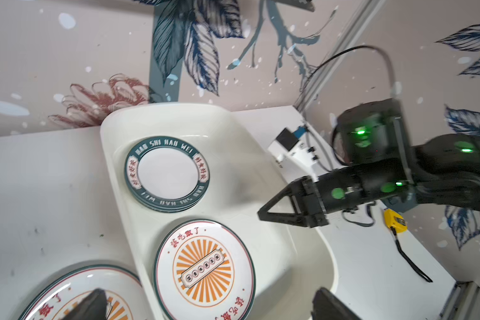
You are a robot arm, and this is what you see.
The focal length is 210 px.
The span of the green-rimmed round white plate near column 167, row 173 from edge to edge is 180mm.
